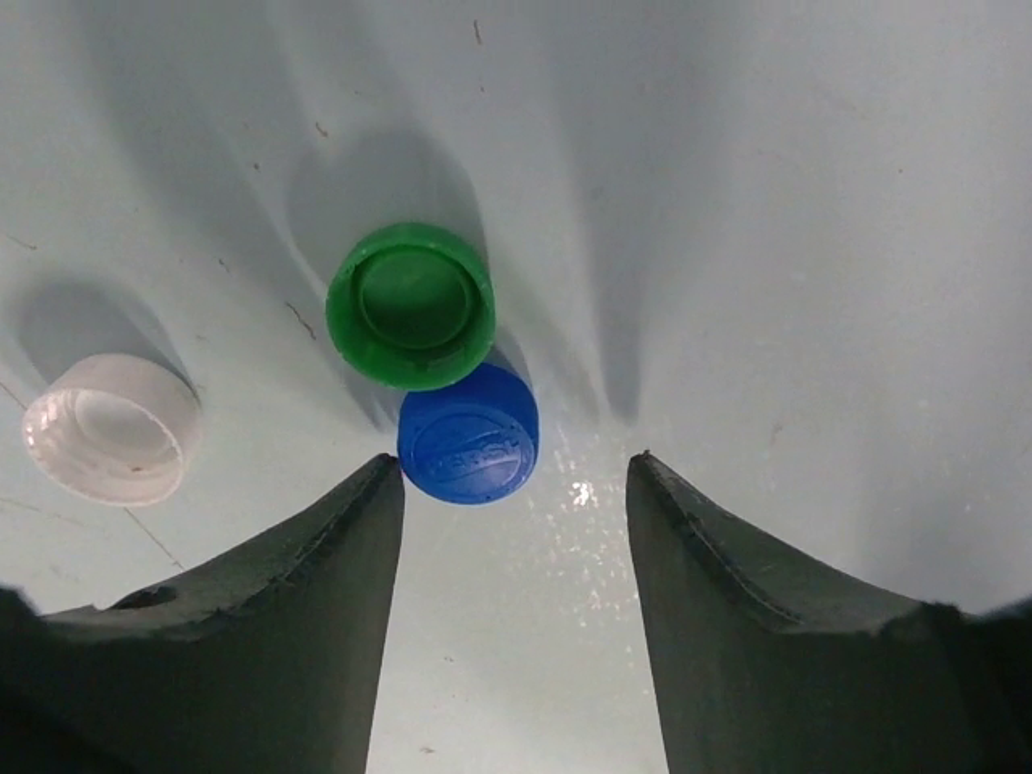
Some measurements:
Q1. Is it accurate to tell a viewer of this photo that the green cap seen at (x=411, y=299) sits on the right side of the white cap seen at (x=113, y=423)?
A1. yes

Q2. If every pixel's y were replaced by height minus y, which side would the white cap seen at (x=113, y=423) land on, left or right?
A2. left

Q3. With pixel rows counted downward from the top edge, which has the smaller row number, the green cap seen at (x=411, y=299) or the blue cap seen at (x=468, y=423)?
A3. the green cap

